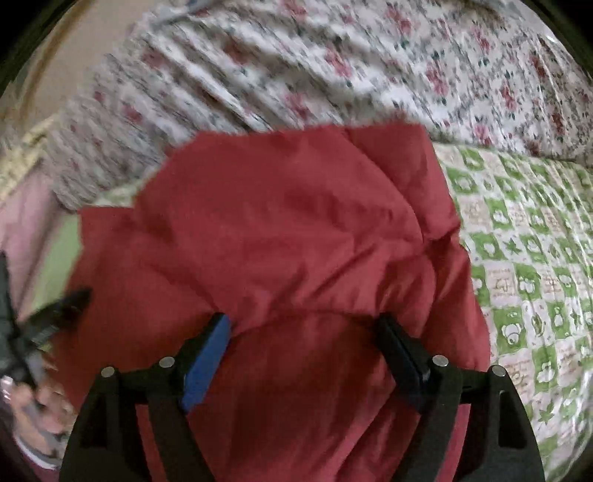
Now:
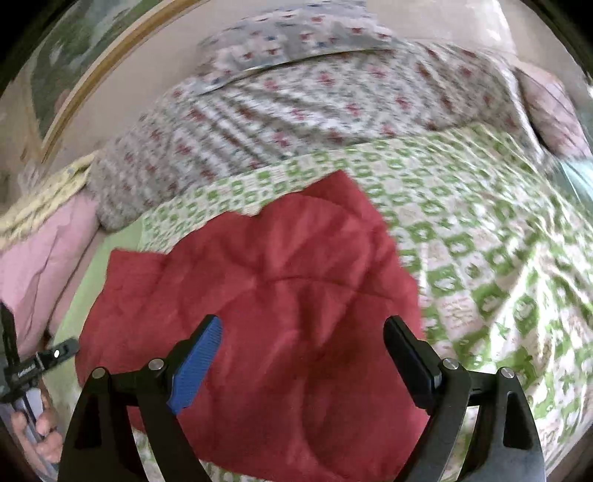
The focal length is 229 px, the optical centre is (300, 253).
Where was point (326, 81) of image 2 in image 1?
[399, 21]
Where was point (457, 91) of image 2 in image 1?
[571, 114]
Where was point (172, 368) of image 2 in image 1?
on the gripper
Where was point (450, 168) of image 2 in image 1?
[565, 249]
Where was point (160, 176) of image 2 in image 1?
[109, 152]
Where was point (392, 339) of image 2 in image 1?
on the gripper
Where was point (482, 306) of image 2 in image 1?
out of view
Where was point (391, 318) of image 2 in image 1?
on the gripper
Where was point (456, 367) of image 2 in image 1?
on the gripper
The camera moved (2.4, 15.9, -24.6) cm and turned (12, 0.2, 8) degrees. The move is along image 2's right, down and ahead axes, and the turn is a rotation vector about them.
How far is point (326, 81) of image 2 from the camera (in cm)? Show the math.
In image 1: (399, 21)
Lens distortion: too large to triangulate
Depth by eye ≈ 47.7 cm
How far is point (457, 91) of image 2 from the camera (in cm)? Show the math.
In image 1: (571, 114)
Lens distortion: too large to triangulate
Depth by eye ≈ 40.9 cm
